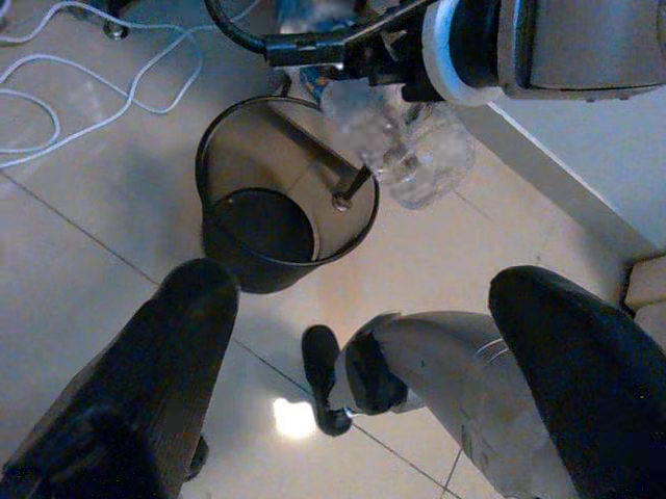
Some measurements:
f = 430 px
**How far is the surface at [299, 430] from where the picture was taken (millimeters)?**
673 mm

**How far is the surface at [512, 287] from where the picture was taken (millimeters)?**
96 mm

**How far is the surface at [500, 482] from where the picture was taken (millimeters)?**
228 mm

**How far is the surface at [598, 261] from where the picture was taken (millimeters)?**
1006 mm

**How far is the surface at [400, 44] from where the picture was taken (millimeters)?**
221 mm

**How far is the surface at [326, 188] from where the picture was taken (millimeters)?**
725 mm

